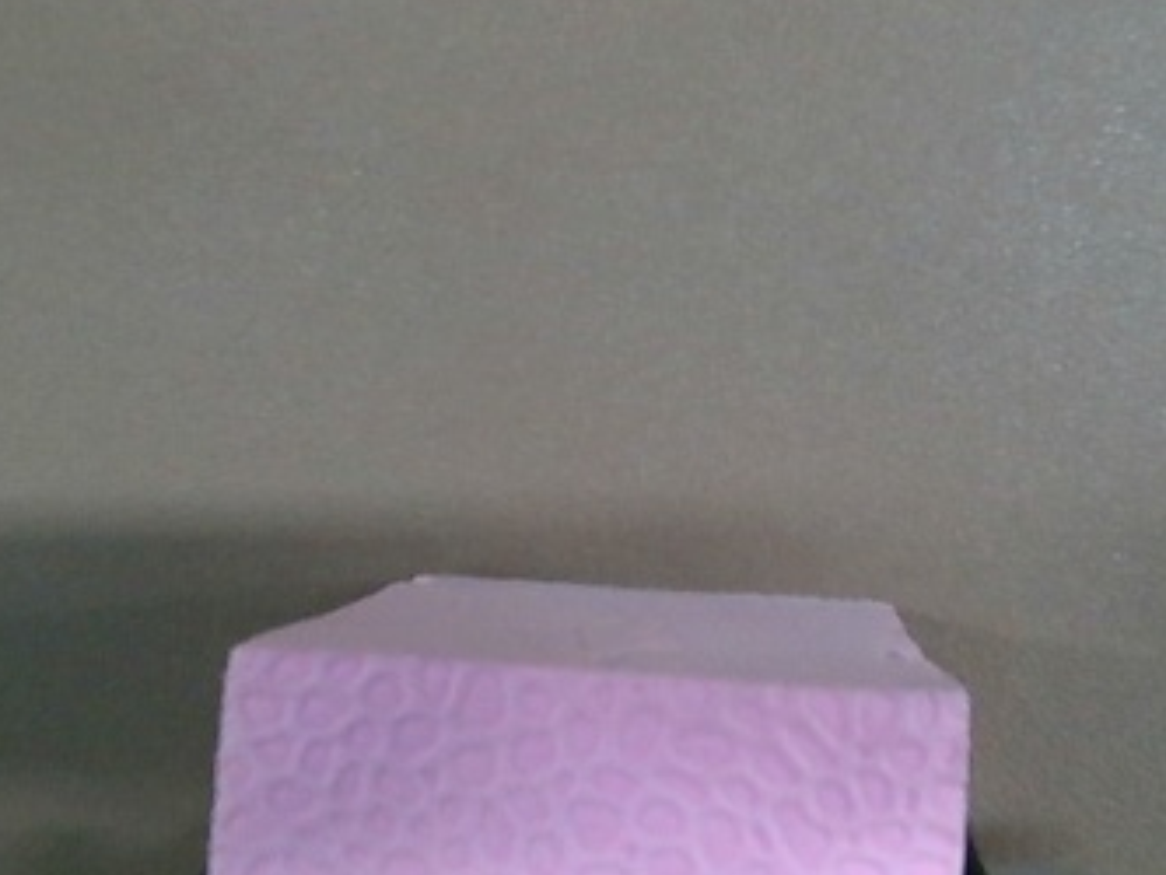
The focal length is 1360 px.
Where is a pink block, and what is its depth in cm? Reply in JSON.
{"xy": [575, 855], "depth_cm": 10.4}
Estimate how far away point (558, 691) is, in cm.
10.5
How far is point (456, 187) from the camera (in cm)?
17.9
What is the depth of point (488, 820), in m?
0.104
